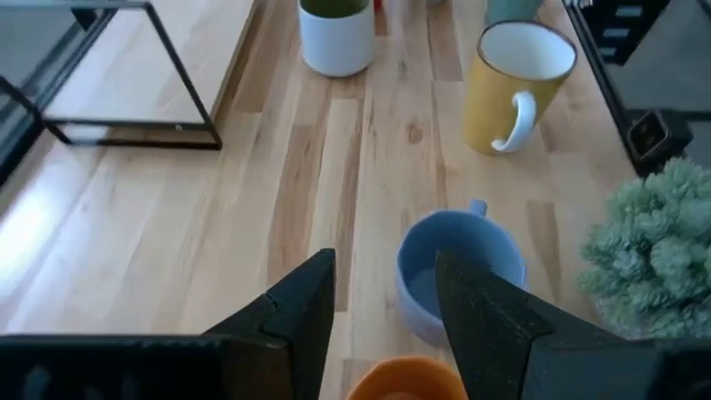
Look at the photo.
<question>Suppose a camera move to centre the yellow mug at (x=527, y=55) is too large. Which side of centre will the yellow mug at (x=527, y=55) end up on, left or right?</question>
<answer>Left.</answer>
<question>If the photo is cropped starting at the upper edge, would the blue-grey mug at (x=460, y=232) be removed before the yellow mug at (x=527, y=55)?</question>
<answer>No.</answer>
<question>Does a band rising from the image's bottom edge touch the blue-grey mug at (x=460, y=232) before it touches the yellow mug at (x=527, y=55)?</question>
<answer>Yes.</answer>
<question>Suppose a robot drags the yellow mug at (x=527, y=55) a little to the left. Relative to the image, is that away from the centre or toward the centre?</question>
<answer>Toward the centre.</answer>
